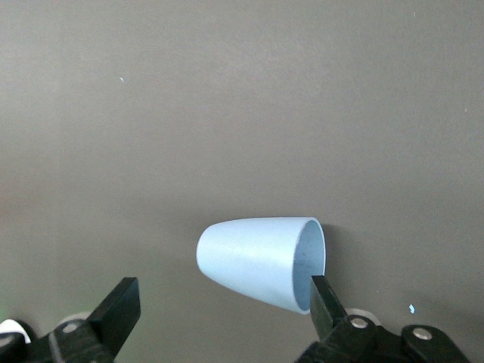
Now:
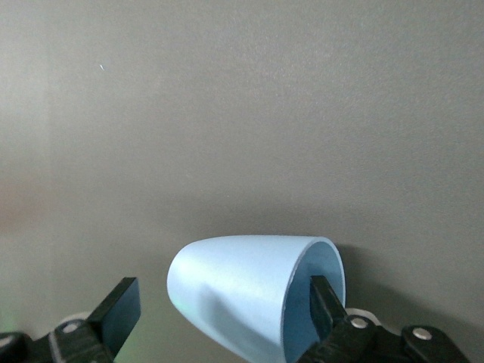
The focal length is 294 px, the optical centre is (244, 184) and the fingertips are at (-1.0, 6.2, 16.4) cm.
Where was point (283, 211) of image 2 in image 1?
[284, 200]
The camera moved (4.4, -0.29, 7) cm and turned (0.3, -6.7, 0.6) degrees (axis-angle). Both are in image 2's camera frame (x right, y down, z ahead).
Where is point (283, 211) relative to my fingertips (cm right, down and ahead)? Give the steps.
In image 1: (284, 200)
Lens distortion: small
Without the rotation = (284, 200) rotated by (-0.3, 6.7, -0.6) degrees = (320, 201)
Disparity in x = 320 - 283 = 37 px
Pixels from centre = 320 - 244 = 76 px
Depth = (focal length * move right - pixels from centre * move ahead) / disparity = (294 * 4.4 - 76 * 7) / 37 = (1293.6 - 532) / 37 = 761.6 / 37 = 20.6 cm
Right of the camera = (x - centre x) * depth / focal length = (283 - 244) * 20.6 / 294 = 2.7 cm
Down from the camera = (y - centre y) * depth / focal length = (211 - 184) * 20.6 / 294 = 1.9 cm
From the fingertips = (right, down, depth) - fingertips = (2.7, 1.9, 20.6) - (-1.0, 6.2, 16.4) = (3.7, -4.3, 4.2) cm
Between the fingers? no
